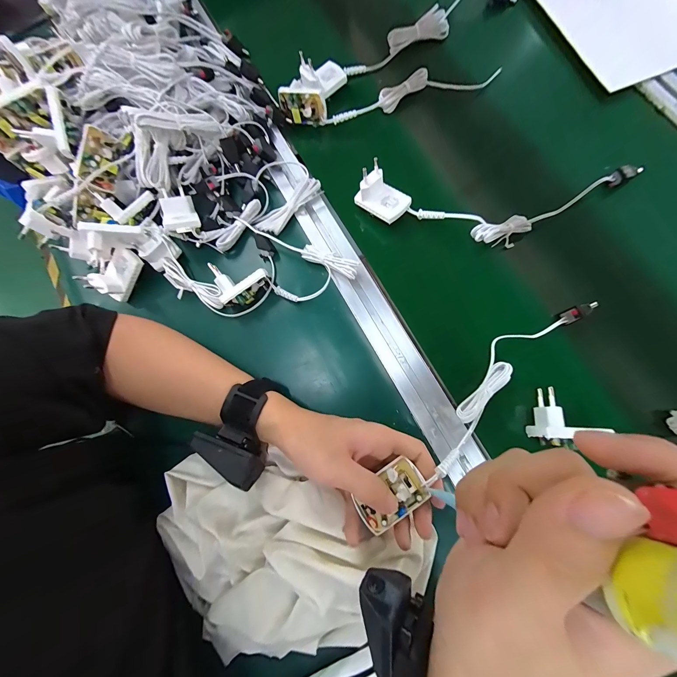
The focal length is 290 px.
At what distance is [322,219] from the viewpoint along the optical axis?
1.236 ft

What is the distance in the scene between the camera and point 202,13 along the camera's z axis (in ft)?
1.522

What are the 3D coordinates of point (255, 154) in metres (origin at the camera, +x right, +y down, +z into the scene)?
(-0.105, -0.232, 0.372)

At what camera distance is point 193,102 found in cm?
35.4

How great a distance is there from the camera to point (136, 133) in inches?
13.05

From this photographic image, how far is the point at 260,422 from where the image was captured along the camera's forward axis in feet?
0.845

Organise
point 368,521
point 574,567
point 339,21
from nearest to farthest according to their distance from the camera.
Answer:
point 574,567, point 368,521, point 339,21

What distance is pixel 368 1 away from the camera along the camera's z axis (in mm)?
701

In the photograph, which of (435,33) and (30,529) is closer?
(30,529)

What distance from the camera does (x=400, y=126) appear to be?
1.370 ft

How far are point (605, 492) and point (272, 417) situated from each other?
219mm

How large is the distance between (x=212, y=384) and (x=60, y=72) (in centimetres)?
40.8

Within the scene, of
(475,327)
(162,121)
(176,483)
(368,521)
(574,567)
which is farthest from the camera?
(475,327)

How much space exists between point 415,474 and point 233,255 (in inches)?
12.72

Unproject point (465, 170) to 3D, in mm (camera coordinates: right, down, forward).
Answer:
(207, -274, 481)

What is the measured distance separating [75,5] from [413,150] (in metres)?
0.481

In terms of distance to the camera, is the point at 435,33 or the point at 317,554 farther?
the point at 435,33

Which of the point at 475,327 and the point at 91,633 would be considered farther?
the point at 475,327

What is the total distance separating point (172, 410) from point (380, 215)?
307 millimetres

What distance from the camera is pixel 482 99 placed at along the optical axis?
40.4 centimetres

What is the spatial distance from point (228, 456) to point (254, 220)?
0.885 feet

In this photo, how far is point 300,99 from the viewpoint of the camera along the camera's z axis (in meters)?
0.369

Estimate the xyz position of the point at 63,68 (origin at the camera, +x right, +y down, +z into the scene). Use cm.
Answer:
(-32.0, -31.4, 34.2)
